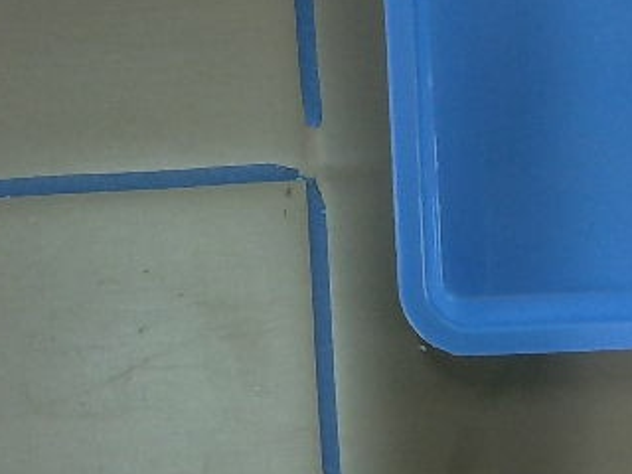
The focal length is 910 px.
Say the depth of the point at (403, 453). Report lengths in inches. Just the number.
20.5
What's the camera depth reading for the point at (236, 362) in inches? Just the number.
20.5
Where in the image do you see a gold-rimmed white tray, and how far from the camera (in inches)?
gold-rimmed white tray not found
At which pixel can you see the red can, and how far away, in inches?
red can not found
